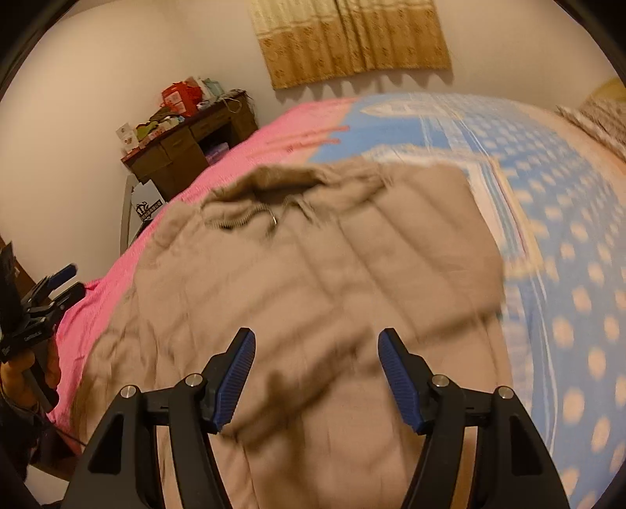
**ok so the spot at (194, 91) and the spot at (127, 372), which one is further away from the camera in this shot
A: the spot at (127, 372) B: the spot at (194, 91)**
B

**Q: distance between the spot at (194, 91) and the spot at (127, 246)?
A: 142 cm B: 681 cm C: 310 cm**
A

**What's the camera's distance to the spot at (127, 246)?
A: 475 cm B: 140 cm C: 258 cm**
B

**I want to know how far the spot at (157, 124) is from the camera.
A: 65 cm B: 114 cm**
B

**From this vantage point, how far off is the spot at (430, 105)?
A: 92 cm B: 63 cm**
B

**Q: distance between the spot at (465, 342) and the spot at (127, 372)?
A: 64 cm B: 33 cm**
B

